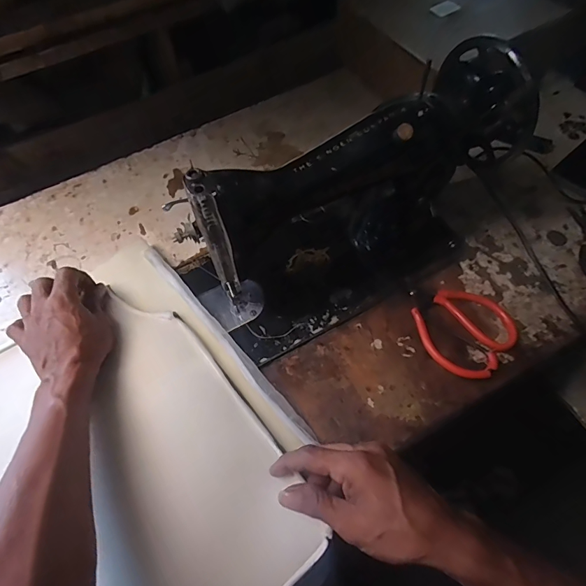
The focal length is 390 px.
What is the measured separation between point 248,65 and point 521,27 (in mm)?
438

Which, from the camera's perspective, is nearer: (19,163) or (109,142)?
(19,163)

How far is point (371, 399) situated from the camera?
0.419 metres

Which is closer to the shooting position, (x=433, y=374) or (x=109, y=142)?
(x=433, y=374)

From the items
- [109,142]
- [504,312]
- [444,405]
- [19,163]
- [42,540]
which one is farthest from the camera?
[109,142]

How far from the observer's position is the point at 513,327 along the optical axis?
449 millimetres

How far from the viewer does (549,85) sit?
25.22 inches

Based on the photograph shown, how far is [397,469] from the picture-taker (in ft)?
1.063

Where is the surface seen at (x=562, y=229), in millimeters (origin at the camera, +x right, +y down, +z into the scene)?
(353, -83, 515)

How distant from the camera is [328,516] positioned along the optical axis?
0.324 metres

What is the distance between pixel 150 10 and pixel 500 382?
688 millimetres

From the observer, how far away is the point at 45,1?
55.6cm

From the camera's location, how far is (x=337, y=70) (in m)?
0.688

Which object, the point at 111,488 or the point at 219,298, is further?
the point at 219,298

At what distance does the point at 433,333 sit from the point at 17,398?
18.33 inches

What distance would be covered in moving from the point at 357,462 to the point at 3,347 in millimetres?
423

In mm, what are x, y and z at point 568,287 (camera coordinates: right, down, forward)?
(329, -6, 471)

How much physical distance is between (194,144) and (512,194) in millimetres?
481

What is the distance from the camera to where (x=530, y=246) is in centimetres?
50.3

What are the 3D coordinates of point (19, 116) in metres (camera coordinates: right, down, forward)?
(-0.444, -0.287, 0.640)

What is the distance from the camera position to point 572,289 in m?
0.471

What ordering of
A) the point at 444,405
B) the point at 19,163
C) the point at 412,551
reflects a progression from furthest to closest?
the point at 19,163 > the point at 444,405 > the point at 412,551

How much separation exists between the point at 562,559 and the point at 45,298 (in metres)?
1.272
